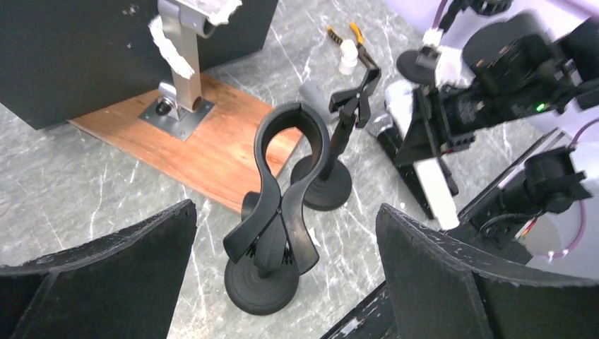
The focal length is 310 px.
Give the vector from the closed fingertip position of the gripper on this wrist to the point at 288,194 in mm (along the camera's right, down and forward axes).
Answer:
(0, -4, 22)

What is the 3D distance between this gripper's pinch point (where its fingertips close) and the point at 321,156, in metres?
0.043

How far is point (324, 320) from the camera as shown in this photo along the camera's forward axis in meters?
0.440

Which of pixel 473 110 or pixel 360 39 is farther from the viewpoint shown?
pixel 360 39

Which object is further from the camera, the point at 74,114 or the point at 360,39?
the point at 360,39

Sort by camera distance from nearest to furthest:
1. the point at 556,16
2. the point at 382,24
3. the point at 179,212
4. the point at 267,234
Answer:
the point at 179,212 < the point at 267,234 < the point at 556,16 < the point at 382,24

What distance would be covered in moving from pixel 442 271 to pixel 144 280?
0.090 m

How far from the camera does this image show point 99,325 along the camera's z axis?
76 millimetres

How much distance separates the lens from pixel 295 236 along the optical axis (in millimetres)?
170

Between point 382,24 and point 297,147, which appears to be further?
point 382,24

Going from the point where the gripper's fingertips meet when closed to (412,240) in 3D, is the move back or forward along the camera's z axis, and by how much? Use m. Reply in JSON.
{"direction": "back", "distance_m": 0.049}

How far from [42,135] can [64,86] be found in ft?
0.439

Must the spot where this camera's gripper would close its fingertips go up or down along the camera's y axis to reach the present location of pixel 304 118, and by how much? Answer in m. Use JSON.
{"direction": "up", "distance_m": 0.050}

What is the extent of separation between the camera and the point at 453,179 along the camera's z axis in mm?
569

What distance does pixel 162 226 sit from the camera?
0.362ft

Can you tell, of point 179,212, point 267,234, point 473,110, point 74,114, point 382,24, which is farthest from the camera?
point 382,24

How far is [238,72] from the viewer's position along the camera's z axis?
0.649 m

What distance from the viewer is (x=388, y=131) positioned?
0.580 metres

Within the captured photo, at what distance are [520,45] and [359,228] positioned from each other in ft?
1.098

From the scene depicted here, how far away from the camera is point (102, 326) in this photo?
7.7 cm

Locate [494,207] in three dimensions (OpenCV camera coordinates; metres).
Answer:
(0.365, 0.068, 0.564)

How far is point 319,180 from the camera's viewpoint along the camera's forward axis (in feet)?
1.735

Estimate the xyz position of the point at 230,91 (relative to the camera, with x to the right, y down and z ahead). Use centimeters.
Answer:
(-13.5, -15.9, 60.5)

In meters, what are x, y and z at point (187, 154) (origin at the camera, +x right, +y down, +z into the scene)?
(-0.191, -0.029, 0.522)

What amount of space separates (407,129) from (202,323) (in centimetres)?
40.7

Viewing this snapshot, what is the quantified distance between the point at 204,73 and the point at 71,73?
9.38 inches

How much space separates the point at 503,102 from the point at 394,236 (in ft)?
1.024
